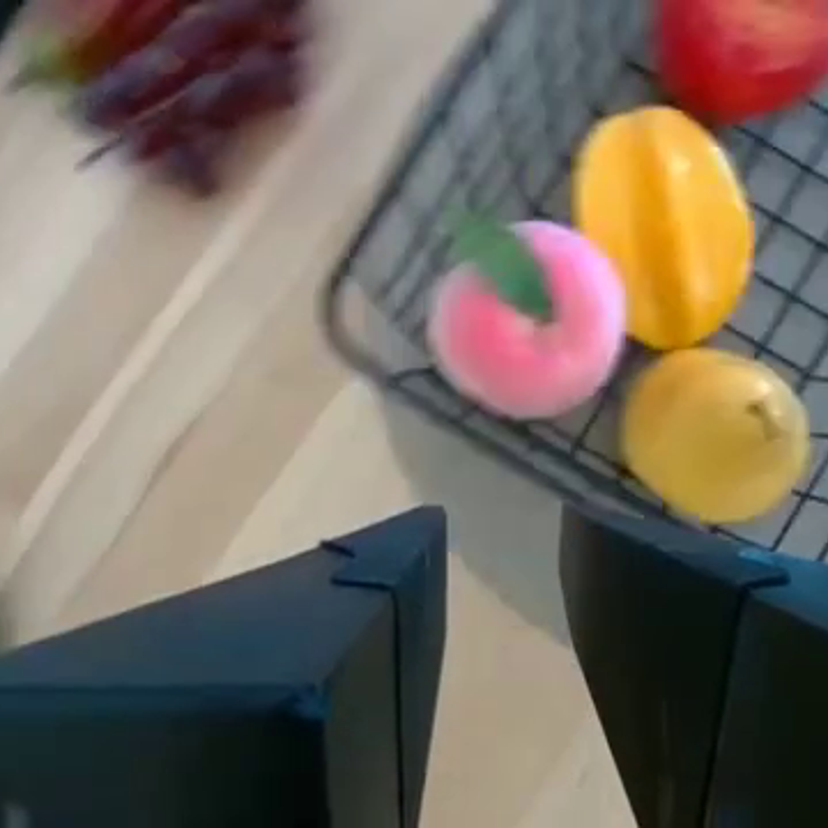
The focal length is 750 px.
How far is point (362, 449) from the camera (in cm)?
36.1
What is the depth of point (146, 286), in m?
0.37
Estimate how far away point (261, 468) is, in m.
0.36
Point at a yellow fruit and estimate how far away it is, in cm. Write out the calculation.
Pixel: (714, 433)
Edge pixels: (619, 435), (808, 435)
Size in the image = 808 - 619 = 189 px
Physical size ≈ 7.3 cm
Distance = focal length * physical size / size in the image = 750 * 7.3 / 189 = 29.0 cm
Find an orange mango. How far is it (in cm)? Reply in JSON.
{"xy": [665, 226], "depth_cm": 30.1}
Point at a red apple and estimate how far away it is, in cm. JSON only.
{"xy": [746, 47], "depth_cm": 29.5}
